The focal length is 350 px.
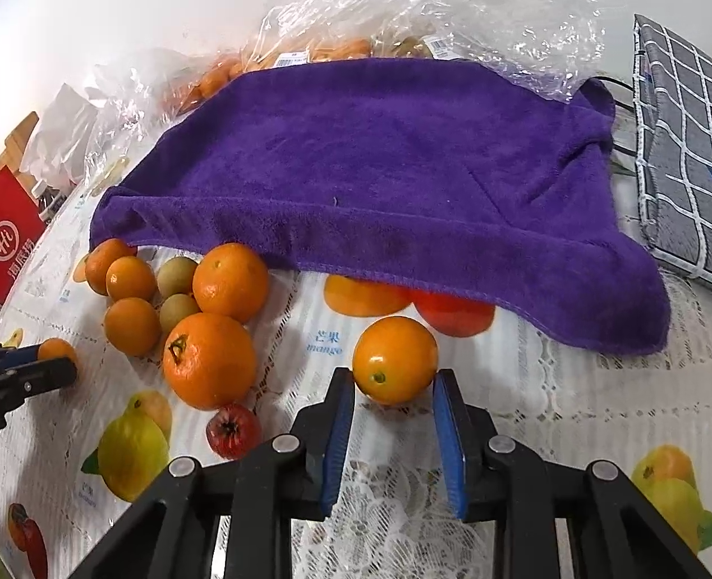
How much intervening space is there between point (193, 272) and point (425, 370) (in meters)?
0.133

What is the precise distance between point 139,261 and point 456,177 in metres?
0.200

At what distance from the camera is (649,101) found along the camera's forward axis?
178 mm

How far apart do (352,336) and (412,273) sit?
0.039 m

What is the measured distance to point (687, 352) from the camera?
10.7cm

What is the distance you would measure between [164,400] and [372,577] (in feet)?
0.418

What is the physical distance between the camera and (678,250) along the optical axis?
0.393 ft

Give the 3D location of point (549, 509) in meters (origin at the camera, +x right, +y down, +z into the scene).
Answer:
(0.038, 0.045, 0.051)

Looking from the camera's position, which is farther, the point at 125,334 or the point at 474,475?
the point at 125,334

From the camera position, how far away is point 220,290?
151 millimetres

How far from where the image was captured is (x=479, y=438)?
0.080 metres

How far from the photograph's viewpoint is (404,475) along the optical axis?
0.378 feet

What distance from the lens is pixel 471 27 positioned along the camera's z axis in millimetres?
230

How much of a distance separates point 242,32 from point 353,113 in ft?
1.048

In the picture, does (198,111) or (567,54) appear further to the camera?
(198,111)

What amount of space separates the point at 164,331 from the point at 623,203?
0.282 meters

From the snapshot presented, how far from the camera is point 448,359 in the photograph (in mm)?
139

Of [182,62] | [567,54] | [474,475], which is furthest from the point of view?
[182,62]

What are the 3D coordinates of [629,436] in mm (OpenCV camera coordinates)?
(110, 61, 98)

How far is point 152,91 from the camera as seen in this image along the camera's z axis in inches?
12.87

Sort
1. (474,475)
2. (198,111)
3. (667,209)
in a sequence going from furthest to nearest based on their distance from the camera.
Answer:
(198,111)
(667,209)
(474,475)

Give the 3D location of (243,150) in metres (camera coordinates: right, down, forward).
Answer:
(-0.097, -0.116, 0.265)

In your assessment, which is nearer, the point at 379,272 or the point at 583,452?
the point at 583,452
